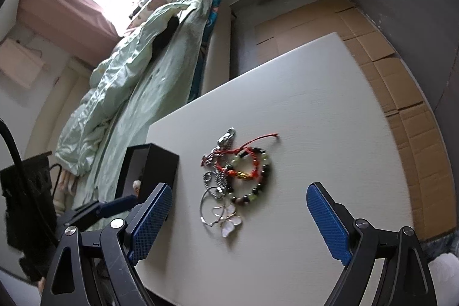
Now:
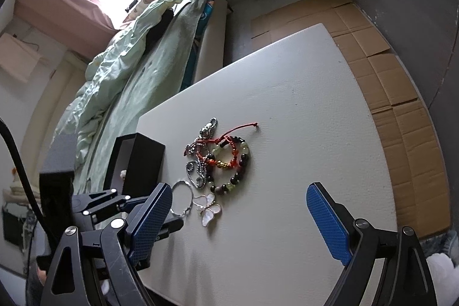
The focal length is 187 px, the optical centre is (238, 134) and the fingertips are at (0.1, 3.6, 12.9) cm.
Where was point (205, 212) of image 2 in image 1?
[225, 223]
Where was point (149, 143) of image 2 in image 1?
[163, 153]
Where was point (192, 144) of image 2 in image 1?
[210, 155]
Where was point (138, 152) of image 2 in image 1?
[152, 163]
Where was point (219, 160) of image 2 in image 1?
[239, 171]
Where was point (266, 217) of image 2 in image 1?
[289, 227]
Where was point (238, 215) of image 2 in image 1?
[259, 225]
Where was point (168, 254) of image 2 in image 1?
[185, 265]
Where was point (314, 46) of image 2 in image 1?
[329, 55]
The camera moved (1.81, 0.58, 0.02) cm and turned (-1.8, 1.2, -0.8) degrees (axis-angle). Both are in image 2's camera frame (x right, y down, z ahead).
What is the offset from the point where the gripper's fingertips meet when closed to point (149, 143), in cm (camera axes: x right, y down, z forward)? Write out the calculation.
Match in image 1: (163, 153)
Lens distortion: small
With the camera's turn undone = (163, 153) rotated by (1.8, -1.2, 0.8) degrees = (158, 146)
Shift in x = 158 - 149 = 9 px, too small to triangulate
Depth by eye ≈ 27.7 cm
Right of the camera ≈ -14.3 cm
Down from the camera ≈ 1.3 cm
From the fingertips = (right, down, depth) - fingertips = (-14.3, 1.3, 27.7) - (0.1, 3.6, 12.9) = (-14.4, -2.3, 14.8) cm
Between the fingers? no
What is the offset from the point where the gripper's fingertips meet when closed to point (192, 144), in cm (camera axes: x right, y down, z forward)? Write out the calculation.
Match in image 1: (210, 155)
Lens distortion: small
With the camera's turn undone = (210, 155) rotated by (1.8, -1.2, 0.8) degrees = (206, 149)
Shift in x = 206 - 192 = 14 px
Pixels from centre = 206 - 238 = -32 px
Depth = (focal length · move right - pixels from centre · move ahead) / shift = (187 · 1.81 - (-32) · 0.02) / 14 = (338.47 - (-0.64)) / 14 = 339.11 / 14 = 24.2 cm
Right of the camera = (x - centre x) · depth / focal length = (192 - 238) · 24.2 / 187 = -6.0 cm
Down from the camera = (y - centre y) · depth / focal length = (144 - 134) · 24.2 / 187 = 1.3 cm
From the fingertips = (right, down, depth) - fingertips = (-6.0, 1.3, 24.2) - (0.1, 3.6, 12.9) = (-6.1, -2.3, 11.3) cm
Between the fingers? no
